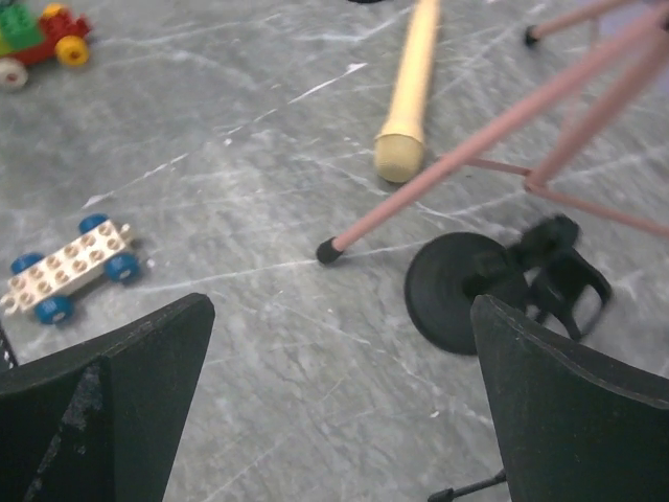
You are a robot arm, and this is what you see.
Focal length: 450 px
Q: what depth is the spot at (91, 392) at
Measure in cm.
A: Around 8.6 centimetres.
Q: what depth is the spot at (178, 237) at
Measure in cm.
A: Around 43.7 centimetres.
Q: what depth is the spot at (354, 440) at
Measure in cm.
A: Around 38.4 centimetres.
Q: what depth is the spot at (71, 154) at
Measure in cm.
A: Around 46.2 centimetres.
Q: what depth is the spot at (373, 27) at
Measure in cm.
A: Around 51.7 centimetres.
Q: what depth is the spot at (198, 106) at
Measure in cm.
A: Around 48.1 centimetres.
